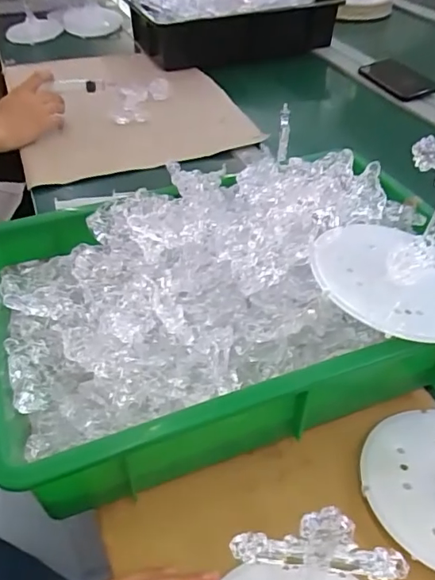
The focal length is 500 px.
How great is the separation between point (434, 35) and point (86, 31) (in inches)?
33.07

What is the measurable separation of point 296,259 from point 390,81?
2.393 ft

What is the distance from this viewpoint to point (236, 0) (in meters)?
1.076

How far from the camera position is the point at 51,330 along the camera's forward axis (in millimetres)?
398

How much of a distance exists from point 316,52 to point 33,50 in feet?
2.146

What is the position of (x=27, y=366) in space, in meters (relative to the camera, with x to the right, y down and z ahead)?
(-0.144, 0.058, 0.372)

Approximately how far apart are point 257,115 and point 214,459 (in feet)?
2.801

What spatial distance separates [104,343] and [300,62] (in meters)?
0.932

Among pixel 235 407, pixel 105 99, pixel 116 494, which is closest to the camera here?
pixel 235 407

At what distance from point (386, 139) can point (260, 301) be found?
1.179m

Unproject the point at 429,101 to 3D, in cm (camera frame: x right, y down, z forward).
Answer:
(36.4, -32.4, 88.9)

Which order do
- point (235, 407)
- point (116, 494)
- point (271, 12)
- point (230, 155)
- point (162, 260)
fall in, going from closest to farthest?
point (235, 407), point (116, 494), point (162, 260), point (230, 155), point (271, 12)

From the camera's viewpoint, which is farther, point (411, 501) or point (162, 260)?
point (162, 260)

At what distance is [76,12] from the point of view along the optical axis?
132.1 cm

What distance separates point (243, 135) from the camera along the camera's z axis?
2.647 feet

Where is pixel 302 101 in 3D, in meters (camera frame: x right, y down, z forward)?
(0.187, -0.417, 1.125)

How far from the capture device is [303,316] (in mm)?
377

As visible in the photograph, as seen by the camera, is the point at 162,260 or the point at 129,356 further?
the point at 162,260

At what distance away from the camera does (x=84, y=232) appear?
18.77 inches

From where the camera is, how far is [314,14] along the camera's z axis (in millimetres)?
1045

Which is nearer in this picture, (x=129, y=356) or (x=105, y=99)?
(x=129, y=356)

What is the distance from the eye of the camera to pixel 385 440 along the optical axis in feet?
1.294

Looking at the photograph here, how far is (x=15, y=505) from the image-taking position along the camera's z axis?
71.1cm
